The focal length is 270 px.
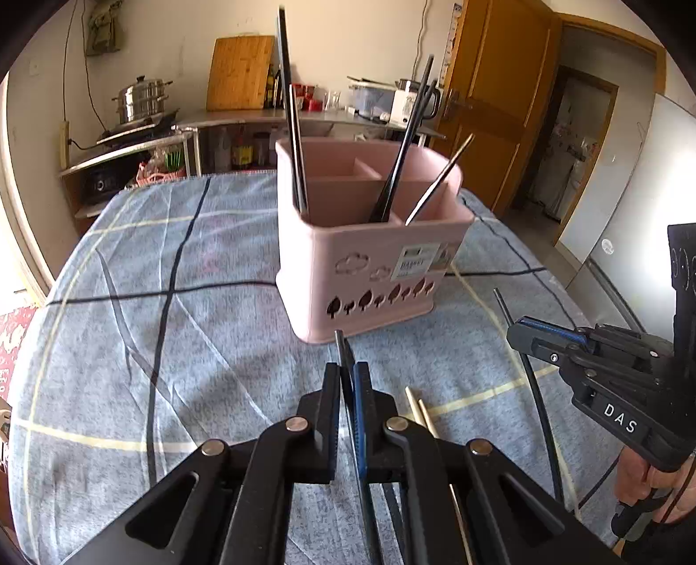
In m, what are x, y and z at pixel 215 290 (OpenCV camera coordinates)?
(-0.127, 0.006, 0.240)

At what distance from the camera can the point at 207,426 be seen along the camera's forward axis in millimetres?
150

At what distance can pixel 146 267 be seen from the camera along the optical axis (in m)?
0.25

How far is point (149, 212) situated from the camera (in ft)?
1.09

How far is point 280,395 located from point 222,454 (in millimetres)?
123

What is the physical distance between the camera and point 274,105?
1.16m

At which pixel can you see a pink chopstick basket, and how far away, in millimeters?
(370, 261), 185 millimeters

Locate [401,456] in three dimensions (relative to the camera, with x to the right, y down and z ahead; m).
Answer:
(0.016, 0.050, 0.066)

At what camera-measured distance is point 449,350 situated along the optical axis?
0.23 m

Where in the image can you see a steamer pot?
(141, 100)

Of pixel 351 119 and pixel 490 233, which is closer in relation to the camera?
pixel 490 233

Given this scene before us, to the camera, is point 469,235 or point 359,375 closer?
point 359,375

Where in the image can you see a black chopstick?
(341, 350)

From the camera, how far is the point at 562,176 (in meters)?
2.61

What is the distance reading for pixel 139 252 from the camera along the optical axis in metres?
0.27

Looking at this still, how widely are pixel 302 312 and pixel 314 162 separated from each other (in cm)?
12.1

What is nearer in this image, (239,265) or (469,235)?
(239,265)

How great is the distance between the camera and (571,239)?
6.702 feet

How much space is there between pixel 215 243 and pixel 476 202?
51.3 cm

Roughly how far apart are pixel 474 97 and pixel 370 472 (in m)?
1.58
